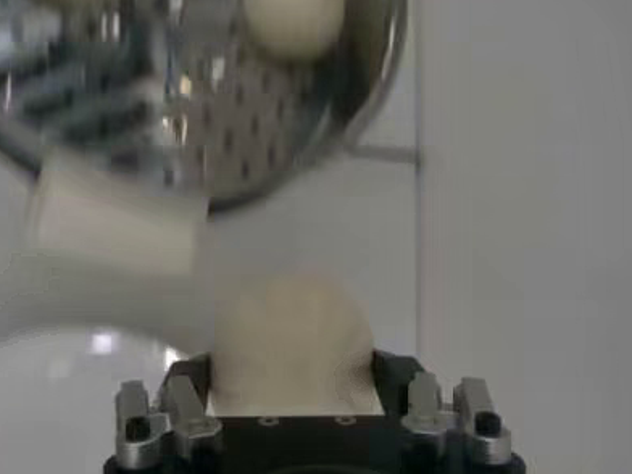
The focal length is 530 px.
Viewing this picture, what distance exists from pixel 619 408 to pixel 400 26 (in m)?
0.326

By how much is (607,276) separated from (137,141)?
0.373 meters

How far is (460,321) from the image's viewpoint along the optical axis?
0.560 meters

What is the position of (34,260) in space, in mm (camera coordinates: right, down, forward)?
(-228, 19, 411)

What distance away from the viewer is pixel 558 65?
513 millimetres

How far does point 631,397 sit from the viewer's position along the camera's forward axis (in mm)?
413

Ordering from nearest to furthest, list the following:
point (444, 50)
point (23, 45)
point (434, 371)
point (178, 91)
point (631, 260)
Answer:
point (23, 45)
point (178, 91)
point (631, 260)
point (434, 371)
point (444, 50)

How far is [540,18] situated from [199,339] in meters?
0.449

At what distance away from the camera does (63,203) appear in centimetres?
24.8

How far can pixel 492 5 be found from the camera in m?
0.590

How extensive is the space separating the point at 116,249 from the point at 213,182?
10.1 cm

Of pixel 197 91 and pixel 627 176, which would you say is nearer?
pixel 197 91

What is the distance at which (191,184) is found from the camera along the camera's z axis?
0.340 meters

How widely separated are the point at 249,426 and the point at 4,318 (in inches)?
12.71

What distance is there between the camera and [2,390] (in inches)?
14.75

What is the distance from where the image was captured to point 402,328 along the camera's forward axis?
0.582m

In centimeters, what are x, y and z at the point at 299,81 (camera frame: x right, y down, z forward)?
(-1.4, -11.6, 39.7)

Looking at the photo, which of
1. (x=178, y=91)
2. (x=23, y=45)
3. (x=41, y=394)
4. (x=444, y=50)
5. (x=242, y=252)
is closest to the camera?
(x=23, y=45)

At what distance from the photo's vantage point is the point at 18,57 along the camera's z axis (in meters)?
0.295

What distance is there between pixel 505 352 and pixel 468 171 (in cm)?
19.0

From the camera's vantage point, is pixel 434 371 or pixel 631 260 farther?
pixel 434 371

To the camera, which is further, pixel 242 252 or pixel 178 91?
pixel 242 252

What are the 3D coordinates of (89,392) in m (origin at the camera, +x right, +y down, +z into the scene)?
(-0.182, 0.125, 0.409)
